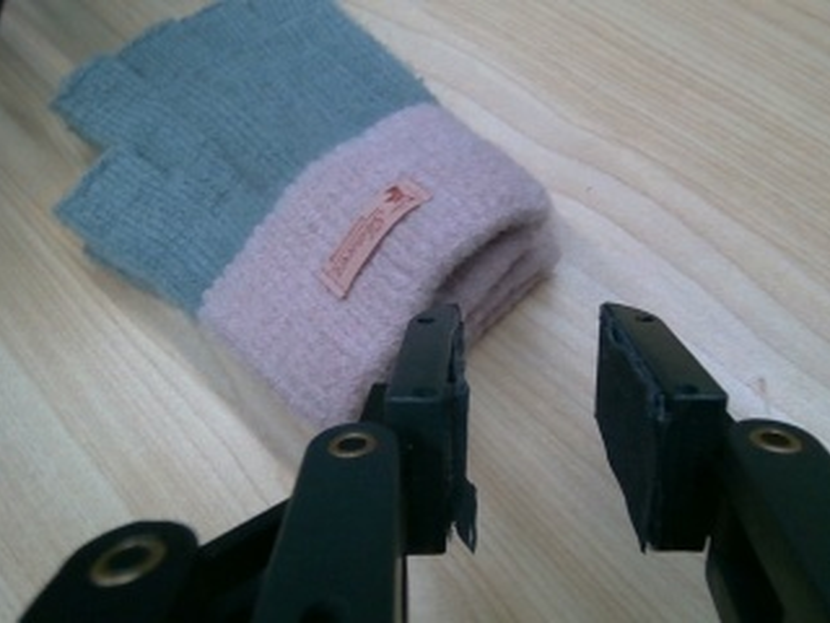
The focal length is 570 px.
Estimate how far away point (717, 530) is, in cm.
7.3
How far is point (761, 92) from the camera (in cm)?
18.9
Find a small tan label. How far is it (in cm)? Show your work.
Location: (374, 237)
Edge pixels: (327, 287), (414, 184)
Span in pixels = √((414 − 327)² + (287 − 184)²) = 135 px
True span ≈ 3.1 cm
Depth = focal length × true span ÷ span in pixels = 570 × 3.1 ÷ 135 = 13.1 cm
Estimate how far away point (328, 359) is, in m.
0.124
